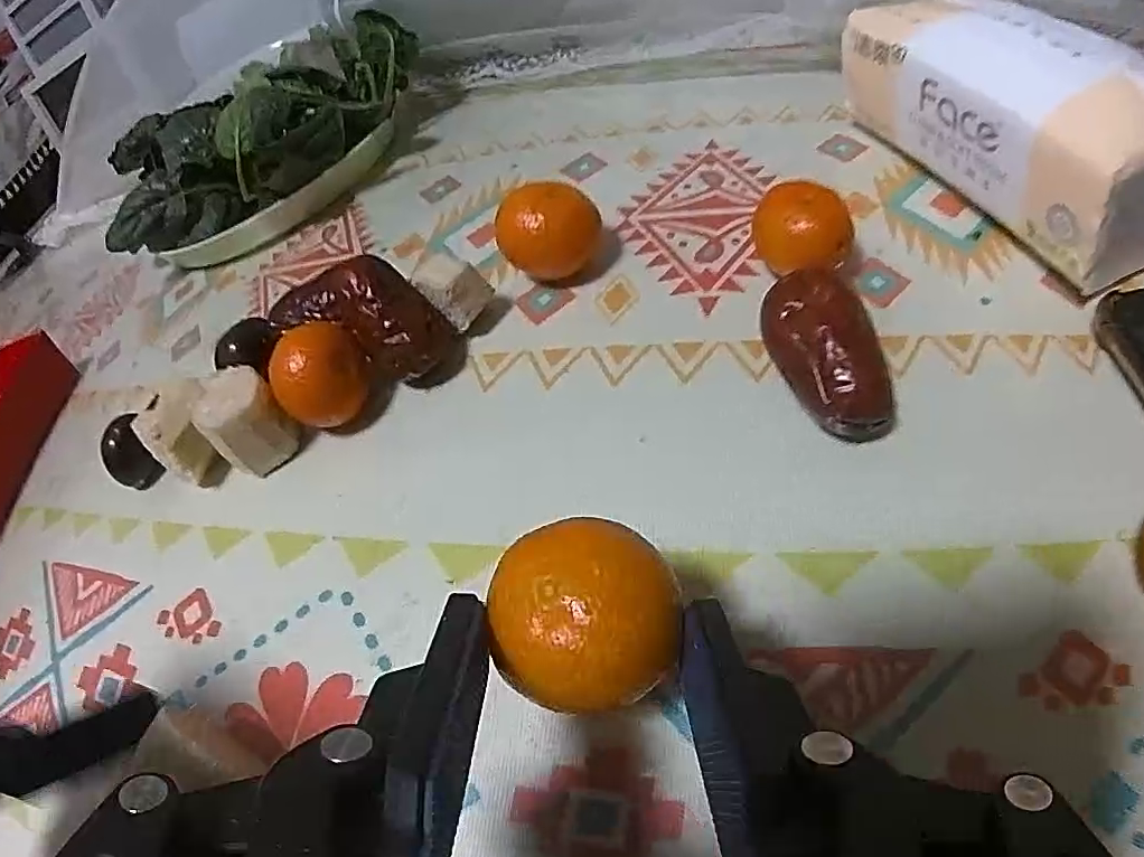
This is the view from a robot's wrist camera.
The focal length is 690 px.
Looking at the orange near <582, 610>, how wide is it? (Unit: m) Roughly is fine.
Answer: Around 0.03 m, I'd say.
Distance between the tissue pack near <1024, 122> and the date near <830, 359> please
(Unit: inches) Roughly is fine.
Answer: Roughly 4 in.
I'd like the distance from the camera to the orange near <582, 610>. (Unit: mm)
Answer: The depth is 108 mm.
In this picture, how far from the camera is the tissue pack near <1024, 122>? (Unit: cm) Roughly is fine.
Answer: 16 cm or so.
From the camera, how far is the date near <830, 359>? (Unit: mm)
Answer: It's about 161 mm away.
